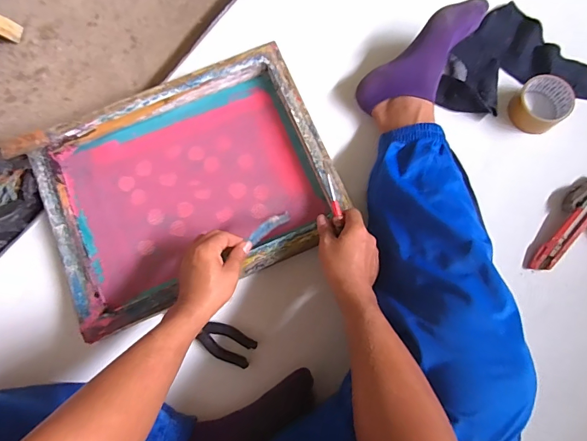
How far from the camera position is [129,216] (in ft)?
2.151

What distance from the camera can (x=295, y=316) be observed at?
617 mm

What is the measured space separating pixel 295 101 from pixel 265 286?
30.9 centimetres

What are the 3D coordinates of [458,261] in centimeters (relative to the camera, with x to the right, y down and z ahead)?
(20.6, 5.1, 48.1)

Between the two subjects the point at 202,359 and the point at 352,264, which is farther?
the point at 202,359

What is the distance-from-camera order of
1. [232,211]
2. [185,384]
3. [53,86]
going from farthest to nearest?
[53,86], [232,211], [185,384]

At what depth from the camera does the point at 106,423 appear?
0.368 metres

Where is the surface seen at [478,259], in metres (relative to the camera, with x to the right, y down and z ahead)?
(0.228, 0.048, 0.475)

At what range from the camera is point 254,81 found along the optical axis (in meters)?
0.698

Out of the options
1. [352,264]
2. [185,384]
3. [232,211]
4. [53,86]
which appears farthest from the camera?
[53,86]

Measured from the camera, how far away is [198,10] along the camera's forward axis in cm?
80.1

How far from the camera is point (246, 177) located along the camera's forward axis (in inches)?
26.22

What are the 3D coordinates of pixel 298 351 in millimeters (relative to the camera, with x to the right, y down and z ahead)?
(9, 205, 605)

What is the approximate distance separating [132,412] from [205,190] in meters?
0.366

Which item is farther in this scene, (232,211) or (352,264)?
(232,211)

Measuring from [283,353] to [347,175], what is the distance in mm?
304

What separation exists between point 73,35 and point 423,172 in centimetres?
75.8

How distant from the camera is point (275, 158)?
2.210 feet

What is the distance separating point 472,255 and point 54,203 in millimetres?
631

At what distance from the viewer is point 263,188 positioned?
2.166 ft

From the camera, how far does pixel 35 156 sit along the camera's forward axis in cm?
63.8

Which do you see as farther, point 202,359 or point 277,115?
point 277,115

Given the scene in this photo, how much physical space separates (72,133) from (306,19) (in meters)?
0.461
